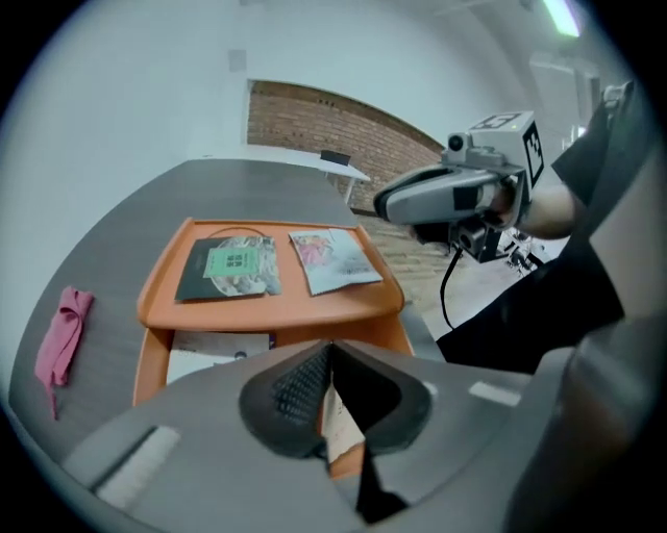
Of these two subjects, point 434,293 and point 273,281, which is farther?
point 434,293

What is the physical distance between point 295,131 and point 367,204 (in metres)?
1.255

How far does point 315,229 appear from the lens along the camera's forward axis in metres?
0.208

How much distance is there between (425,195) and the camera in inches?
3.64

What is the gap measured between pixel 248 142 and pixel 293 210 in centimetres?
146.5

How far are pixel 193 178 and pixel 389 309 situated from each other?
0.714 m

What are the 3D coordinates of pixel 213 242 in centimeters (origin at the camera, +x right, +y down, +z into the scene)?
(-12.1, -2.3, 14.1)

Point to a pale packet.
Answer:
(339, 420)

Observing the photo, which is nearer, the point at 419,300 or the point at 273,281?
the point at 273,281

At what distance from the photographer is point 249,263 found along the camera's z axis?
13.5 cm

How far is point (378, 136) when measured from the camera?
4.613 ft

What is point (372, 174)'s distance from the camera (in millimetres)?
1733

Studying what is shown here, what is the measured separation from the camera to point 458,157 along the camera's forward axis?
11.3 centimetres

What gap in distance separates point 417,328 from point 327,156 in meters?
1.301

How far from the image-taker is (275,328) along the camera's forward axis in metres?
0.112

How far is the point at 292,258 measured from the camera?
162mm

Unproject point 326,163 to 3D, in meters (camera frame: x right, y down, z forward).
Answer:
(-0.020, -0.721, 1.015)

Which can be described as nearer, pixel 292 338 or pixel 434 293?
pixel 292 338
